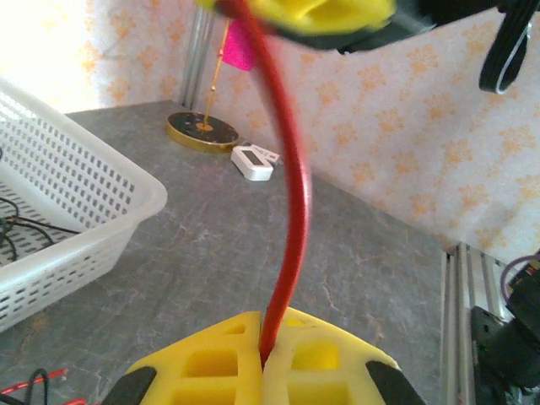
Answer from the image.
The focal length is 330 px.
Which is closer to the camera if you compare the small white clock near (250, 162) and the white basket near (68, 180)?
The white basket.
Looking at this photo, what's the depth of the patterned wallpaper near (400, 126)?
0.666 meters.
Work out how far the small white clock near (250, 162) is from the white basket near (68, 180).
0.318 meters.
